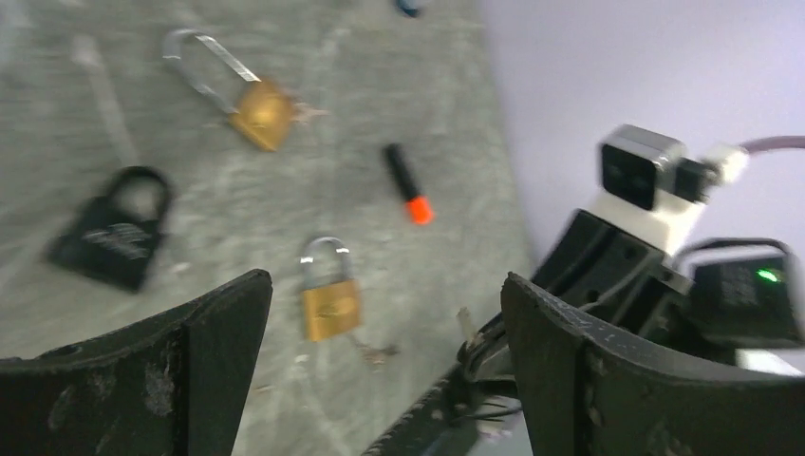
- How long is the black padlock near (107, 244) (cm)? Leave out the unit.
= 8.6
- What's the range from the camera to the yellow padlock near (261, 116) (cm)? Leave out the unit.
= 36.2
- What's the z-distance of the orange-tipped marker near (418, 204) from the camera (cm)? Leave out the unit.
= 51.7
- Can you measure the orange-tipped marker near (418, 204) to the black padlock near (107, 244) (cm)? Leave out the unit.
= 33.4
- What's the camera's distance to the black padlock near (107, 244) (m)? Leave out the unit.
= 0.261
